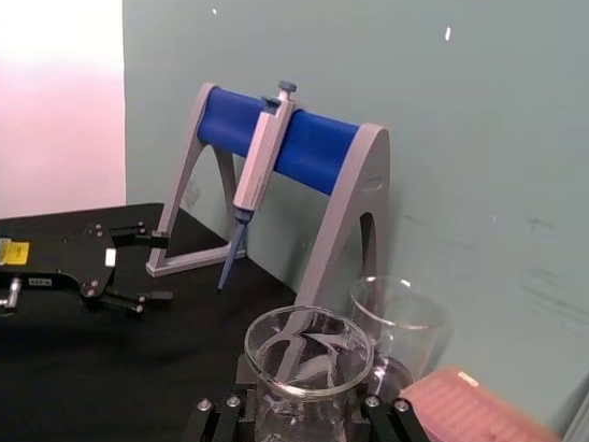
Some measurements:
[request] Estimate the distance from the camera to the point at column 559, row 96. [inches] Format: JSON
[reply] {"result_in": 13.5}
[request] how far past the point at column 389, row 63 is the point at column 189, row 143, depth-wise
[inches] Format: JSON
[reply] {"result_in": 4.2}
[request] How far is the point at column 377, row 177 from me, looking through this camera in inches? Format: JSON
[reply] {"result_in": 15.5}
